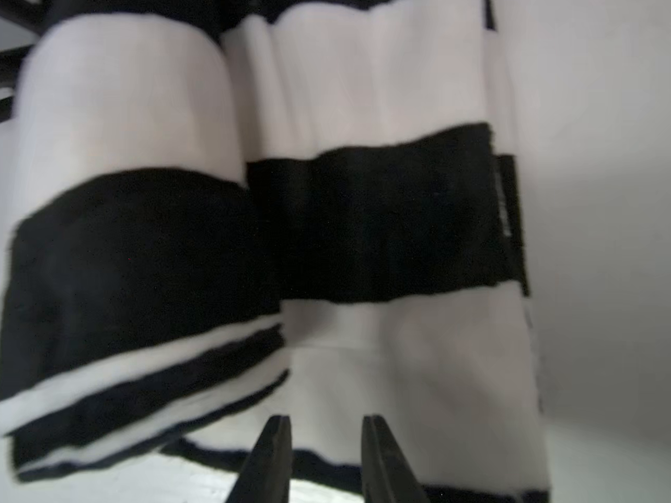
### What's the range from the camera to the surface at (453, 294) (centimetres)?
14 centimetres

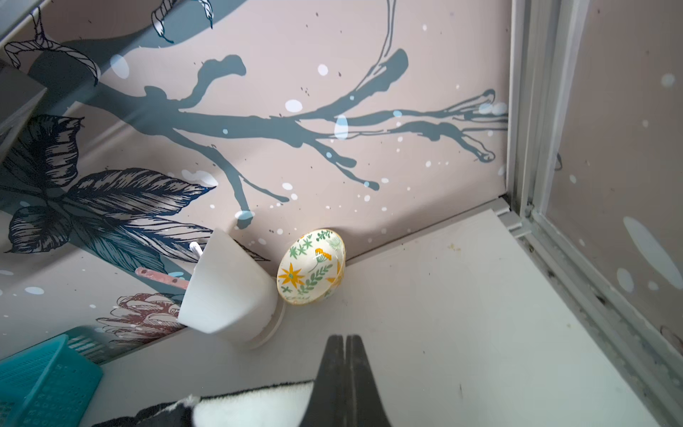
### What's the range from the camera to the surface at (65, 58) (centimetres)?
24 centimetres

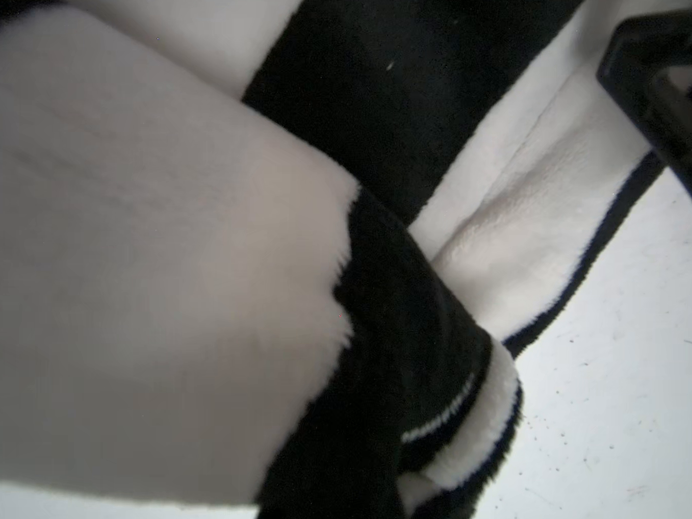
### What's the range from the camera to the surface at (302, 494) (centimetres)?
7 centimetres

